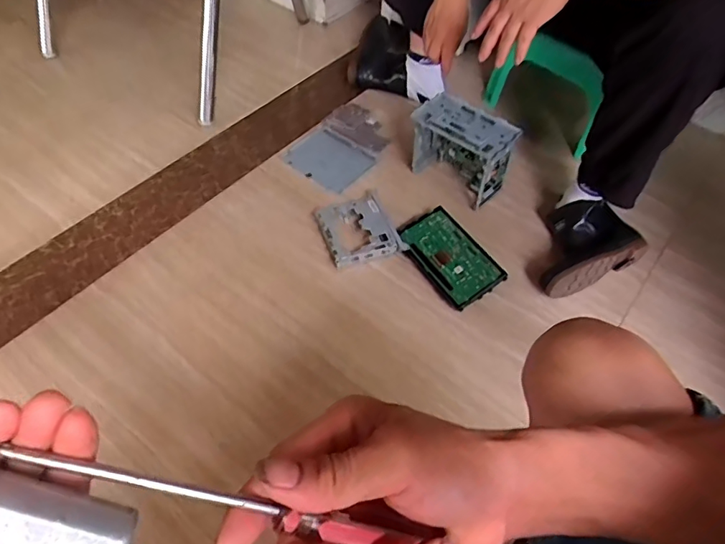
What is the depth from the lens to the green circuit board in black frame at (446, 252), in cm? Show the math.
Edge pixels: (412, 220), (485, 294)
Actual span parallel to the image plane: about 20.0 cm
Span in pixels = sqrt((485 - 412)^2 + (294 - 220)^2) = 104 px
Focal length: about 520 px
Depth = focal length * actual span / span in pixels = 520 * 20.0 / 104 = 100.0 cm
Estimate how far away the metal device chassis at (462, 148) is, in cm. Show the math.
Edge pixels: (411, 115), (509, 160)
Actual span parallel to the image plane: about 22.4 cm
Span in pixels = sqrt((509 - 411)^2 + (160 - 115)^2) = 108 px
Depth = focal length * actual span / span in pixels = 520 * 22.4 / 108 = 107.9 cm
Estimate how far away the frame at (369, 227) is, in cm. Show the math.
Edge pixels: (325, 244), (390, 220)
Actual span parallel to the image plane: about 13.8 cm
Span in pixels = sqrt((390 - 325)^2 + (244 - 220)^2) = 69 px
Depth = focal length * actual span / span in pixels = 520 * 13.8 / 69 = 104.0 cm
